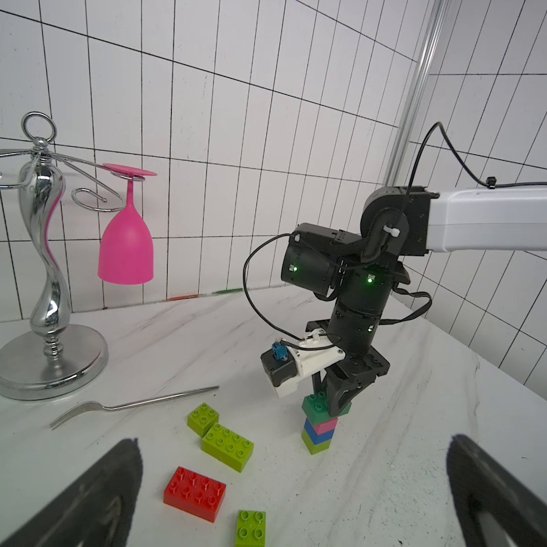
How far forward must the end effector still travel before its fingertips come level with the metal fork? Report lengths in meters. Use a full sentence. Measured along the approach axis, the fingertips are short of the metal fork by 0.243m.
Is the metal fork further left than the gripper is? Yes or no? yes
